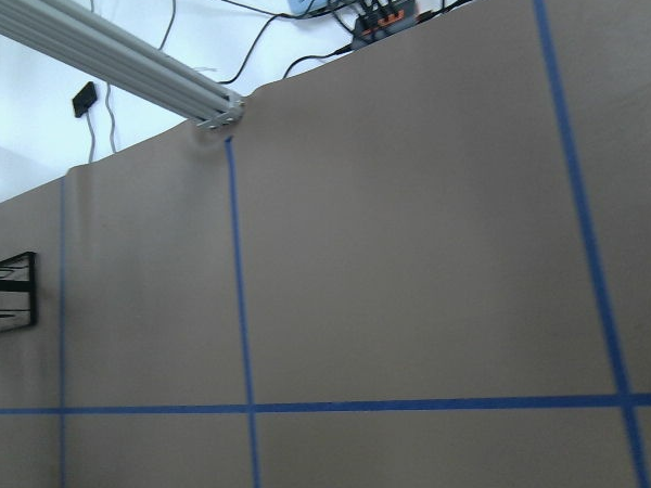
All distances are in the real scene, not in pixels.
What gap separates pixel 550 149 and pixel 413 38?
199mm

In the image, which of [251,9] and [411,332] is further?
[251,9]

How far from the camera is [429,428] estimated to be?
1.601ft

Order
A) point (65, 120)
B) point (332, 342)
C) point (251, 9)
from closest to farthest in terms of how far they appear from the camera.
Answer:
1. point (332, 342)
2. point (251, 9)
3. point (65, 120)

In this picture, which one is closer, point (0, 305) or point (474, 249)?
point (474, 249)

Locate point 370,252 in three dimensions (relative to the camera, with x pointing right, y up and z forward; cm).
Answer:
(4.9, -0.9, 54.8)

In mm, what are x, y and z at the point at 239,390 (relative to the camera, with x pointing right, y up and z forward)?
(-109, -185, 631)

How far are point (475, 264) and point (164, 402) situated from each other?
0.481 m

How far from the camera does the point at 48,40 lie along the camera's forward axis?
0.481 m

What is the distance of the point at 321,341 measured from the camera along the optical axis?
570mm

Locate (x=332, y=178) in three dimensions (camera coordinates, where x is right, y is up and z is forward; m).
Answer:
(0.008, 0.077, 0.587)

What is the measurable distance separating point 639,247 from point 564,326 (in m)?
0.088

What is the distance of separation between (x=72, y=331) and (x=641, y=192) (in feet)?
2.779

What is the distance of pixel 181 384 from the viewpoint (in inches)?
27.20

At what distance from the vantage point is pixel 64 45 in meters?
0.490

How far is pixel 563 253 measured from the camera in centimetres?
44.0

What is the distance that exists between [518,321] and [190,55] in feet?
2.506

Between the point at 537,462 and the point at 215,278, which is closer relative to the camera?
the point at 537,462

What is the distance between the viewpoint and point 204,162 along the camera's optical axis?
714mm

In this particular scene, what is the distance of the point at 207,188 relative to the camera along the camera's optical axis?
70.4 centimetres

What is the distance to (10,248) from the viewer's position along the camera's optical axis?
1.014 metres

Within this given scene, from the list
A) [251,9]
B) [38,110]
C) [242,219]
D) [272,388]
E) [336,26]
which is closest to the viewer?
[272,388]

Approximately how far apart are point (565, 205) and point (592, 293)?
3.14 inches
